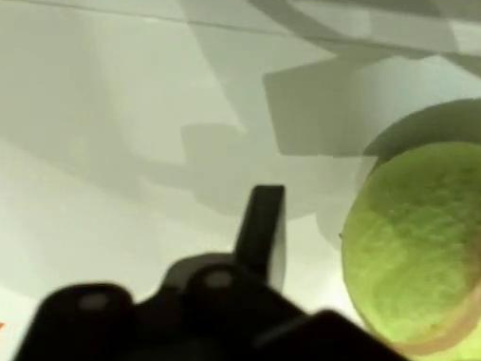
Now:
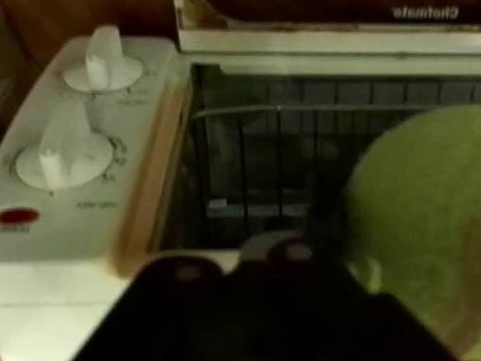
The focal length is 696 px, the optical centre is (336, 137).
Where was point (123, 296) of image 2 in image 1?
on the gripper
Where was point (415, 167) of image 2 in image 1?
moved
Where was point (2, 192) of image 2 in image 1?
out of view
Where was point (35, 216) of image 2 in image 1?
out of view
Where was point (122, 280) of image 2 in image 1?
out of view
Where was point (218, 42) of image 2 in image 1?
out of view
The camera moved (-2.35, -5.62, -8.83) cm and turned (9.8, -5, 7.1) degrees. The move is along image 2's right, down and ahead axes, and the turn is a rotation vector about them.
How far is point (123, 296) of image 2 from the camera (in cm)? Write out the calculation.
In image 1: it moves with the camera, so can't triangulate
Estimated depth: about 10.9 cm
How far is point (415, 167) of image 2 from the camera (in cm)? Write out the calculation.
In image 1: it moved, so can't triangulate
Estimated depth: about 14.6 cm
